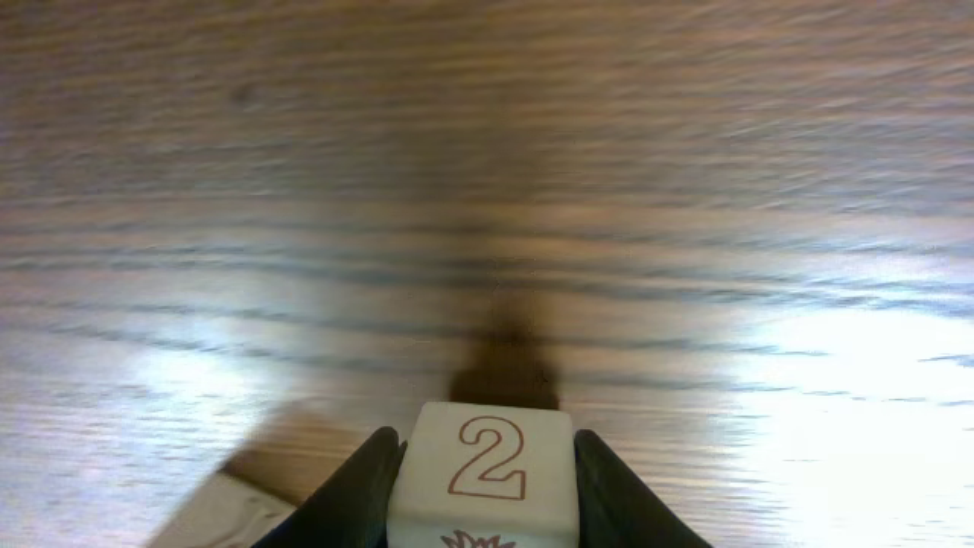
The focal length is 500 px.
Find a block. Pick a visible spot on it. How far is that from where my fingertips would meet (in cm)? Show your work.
Where the fingertips would meet: pixel (481, 453), depth ~ 9.5 cm
Block: pixel (484, 492), depth ~ 7.5 cm
Ahead = object depth - fingertip depth = 7.5 - 9.5 = -2.0 cm
Right of the fingertips ~ 0.1 cm
Down from the fingertips ~ -0.1 cm
Total distance = sqrt(ahead**2 + right**2 + down**2) = sqrt((-2.0)**2 + 0.1**2 + (-0.1)**2) = 2.0 cm
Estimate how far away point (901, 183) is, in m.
0.080
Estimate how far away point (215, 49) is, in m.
0.089
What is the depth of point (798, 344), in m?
0.092
